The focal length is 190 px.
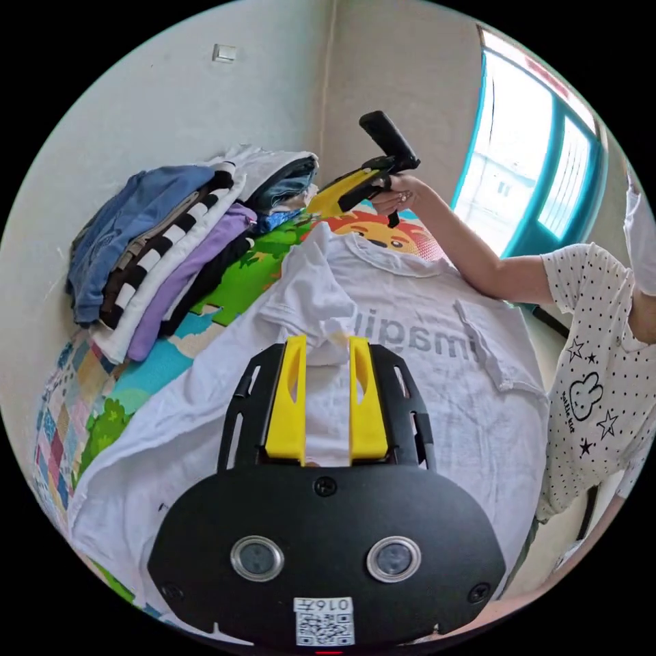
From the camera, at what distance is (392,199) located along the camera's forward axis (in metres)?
0.26

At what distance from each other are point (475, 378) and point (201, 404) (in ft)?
1.13

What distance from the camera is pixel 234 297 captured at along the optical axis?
0.951 feet

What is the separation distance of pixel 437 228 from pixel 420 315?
18.6 centimetres

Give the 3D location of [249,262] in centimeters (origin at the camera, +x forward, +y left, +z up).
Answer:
(34.9, 16.2, 14.5)

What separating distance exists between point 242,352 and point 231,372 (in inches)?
1.18

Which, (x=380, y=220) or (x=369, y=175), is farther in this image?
(x=380, y=220)

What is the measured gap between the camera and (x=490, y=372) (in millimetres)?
221

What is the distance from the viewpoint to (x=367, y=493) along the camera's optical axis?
0.04 metres

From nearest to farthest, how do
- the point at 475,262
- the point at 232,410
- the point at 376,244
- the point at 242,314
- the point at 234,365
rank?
the point at 232,410 < the point at 234,365 < the point at 242,314 < the point at 475,262 < the point at 376,244

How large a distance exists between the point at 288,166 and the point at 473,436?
63.5cm

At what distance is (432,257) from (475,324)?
20.5 cm

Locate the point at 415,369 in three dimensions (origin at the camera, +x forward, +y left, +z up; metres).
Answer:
(0.228, -0.107, -0.043)

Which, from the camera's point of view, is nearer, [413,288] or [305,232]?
[413,288]

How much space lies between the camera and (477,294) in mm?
327

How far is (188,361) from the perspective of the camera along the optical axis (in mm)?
218

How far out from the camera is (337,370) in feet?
0.73

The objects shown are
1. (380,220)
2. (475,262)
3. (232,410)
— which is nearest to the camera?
(232,410)

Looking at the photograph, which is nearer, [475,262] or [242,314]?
[242,314]

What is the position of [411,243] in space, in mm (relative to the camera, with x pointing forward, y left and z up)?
(423, -201, 226)

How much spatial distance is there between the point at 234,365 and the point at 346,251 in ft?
0.97

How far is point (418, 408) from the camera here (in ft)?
0.25

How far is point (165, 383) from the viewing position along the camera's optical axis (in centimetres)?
19.6
